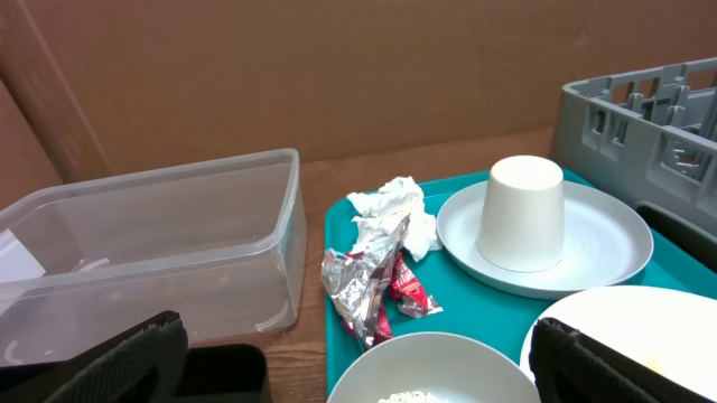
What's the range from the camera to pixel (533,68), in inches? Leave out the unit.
22.0
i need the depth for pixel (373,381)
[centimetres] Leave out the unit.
22.1
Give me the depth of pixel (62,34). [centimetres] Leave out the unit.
54.5
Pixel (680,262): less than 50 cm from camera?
Yes.
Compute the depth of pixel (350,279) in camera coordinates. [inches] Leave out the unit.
11.5
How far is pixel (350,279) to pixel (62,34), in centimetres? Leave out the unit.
60.1
